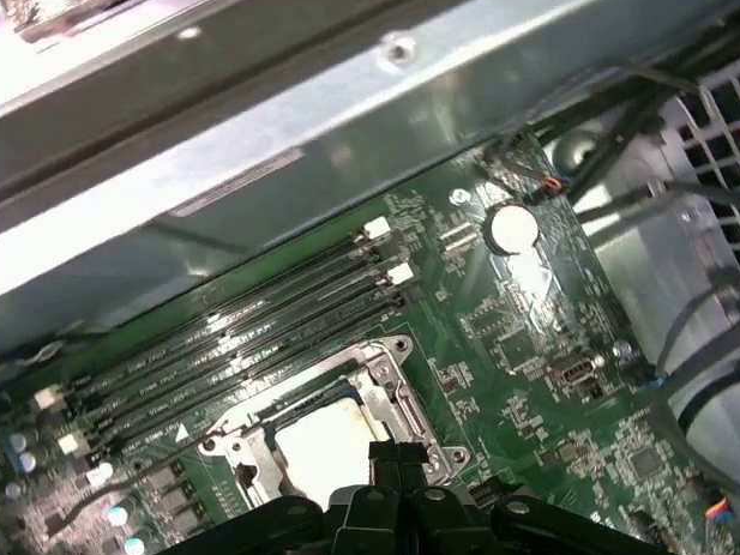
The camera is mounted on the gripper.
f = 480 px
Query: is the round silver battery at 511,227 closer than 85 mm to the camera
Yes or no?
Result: No
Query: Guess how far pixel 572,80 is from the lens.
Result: 18.0 cm
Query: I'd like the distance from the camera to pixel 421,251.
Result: 21.1 cm
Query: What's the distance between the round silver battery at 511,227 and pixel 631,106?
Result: 8.7 cm
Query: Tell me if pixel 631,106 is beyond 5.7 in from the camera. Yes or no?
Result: Yes
